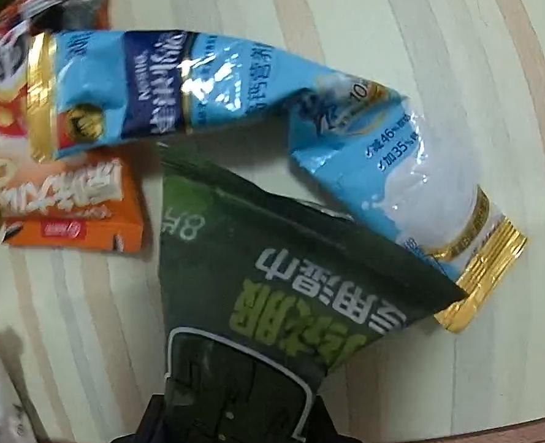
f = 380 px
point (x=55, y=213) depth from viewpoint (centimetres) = 11.8
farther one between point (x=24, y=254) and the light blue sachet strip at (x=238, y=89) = point (x=24, y=254)
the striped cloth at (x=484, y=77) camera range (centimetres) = 10.4
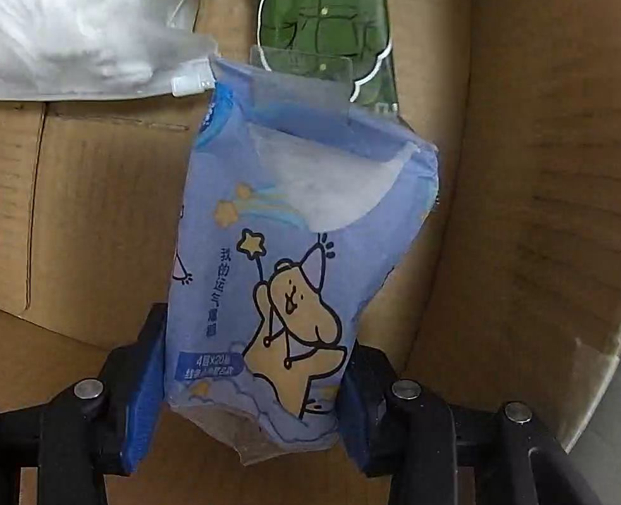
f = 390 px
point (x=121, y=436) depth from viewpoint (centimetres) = 6.2
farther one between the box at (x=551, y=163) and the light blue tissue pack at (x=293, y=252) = box
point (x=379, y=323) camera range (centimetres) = 18.5
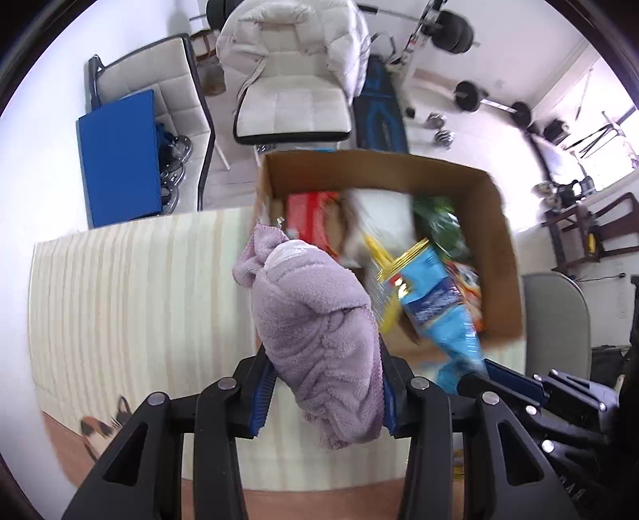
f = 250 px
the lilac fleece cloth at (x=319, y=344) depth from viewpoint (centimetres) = 9.1
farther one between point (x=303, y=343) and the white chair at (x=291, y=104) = white chair at (x=291, y=104)
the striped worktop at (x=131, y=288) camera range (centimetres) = 31.5
